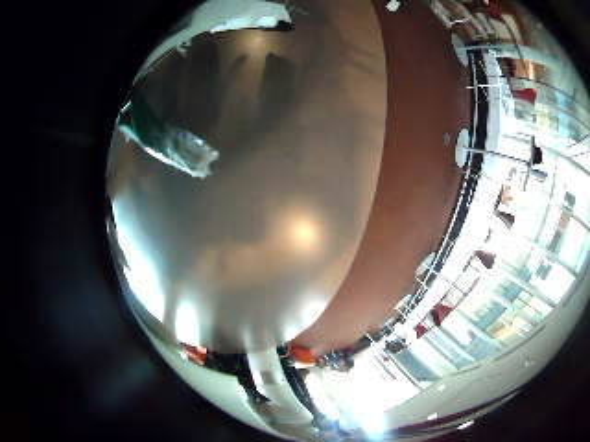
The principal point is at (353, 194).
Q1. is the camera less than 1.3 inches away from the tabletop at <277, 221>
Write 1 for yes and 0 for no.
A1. 0

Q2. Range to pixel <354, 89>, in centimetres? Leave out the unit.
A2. 7.5

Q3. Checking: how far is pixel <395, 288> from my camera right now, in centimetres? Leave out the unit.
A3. 213.3

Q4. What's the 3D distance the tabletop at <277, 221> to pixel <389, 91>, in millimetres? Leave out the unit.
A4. 1169

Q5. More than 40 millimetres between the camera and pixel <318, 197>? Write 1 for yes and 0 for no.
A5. 1

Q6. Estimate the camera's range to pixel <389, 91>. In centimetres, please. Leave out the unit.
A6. 87.2

